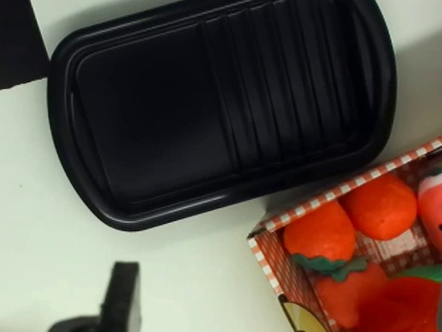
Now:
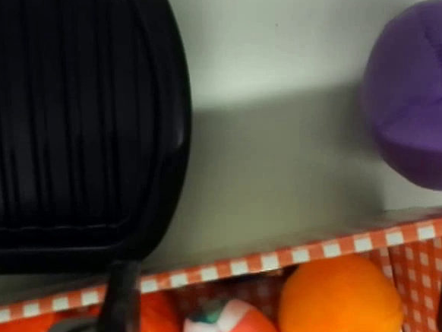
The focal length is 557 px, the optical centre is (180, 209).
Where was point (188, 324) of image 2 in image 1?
[428, 180]
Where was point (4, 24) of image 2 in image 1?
[258, 31]
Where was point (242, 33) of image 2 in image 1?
[404, 1]
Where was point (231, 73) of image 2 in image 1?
[397, 27]
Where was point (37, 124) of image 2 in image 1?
[286, 90]
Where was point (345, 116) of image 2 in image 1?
out of view
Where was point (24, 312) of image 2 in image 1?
[357, 183]
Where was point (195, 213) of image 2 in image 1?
[392, 123]
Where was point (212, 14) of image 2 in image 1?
out of view
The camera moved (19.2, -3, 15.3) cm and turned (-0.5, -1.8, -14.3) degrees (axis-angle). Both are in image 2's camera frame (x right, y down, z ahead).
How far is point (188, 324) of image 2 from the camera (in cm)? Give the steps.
Same point in image 1: (428, 180)
Lens distortion: small
With the camera's turn undone = (428, 180) rotated by (0.5, 1.8, 14.3) degrees = (449, 240)
Parallax in x = 449 - 188 = 261 px
Pixels from centre = 449 - 180 = 269 px
Depth = (focal length * move right - pixels from centre * move ahead) / parallax = (557 * 19.2 - 269 * 15.3) / 261 = (10694.4 - 4115.7) / 261 = 6578.7 / 261 = 25.2 cm
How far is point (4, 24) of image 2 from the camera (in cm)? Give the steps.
Same point in image 1: (258, 31)
Lens distortion: small
With the camera's turn undone = (258, 31) rotated by (0.5, 1.8, 14.3) degrees = (319, 52)
Parallax in x = 319 - 4 = 315 px
Pixels from centre = 319 - 180 = 139 px
Depth = (focal length * move right - pixels from centre * move ahead) / parallax = (557 * 19.2 - 139 * 15.3) / 315 = (10694.4 - 2126.7) / 315 = 8567.7 / 315 = 27.2 cm
